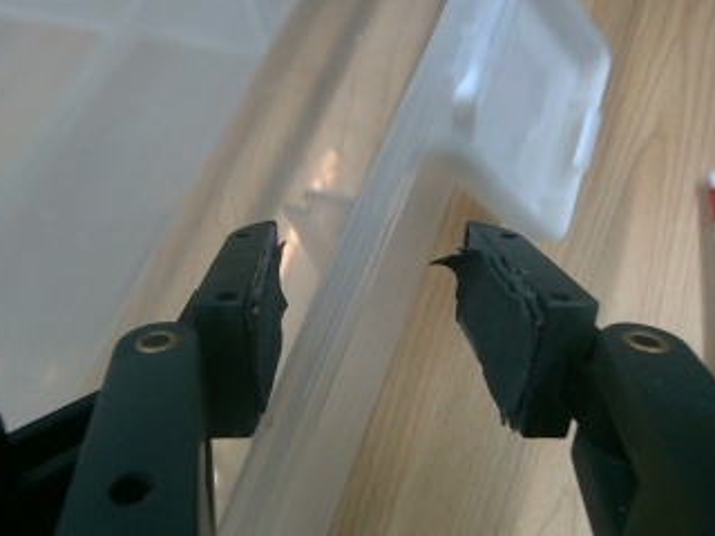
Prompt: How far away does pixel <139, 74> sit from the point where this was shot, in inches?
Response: 10.1

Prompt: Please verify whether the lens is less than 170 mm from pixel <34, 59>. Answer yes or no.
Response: no

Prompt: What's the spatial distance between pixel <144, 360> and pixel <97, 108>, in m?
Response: 0.233

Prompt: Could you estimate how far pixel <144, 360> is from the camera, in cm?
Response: 6.7

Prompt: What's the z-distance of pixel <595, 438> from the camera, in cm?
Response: 7.4

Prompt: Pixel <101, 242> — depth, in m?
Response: 0.215

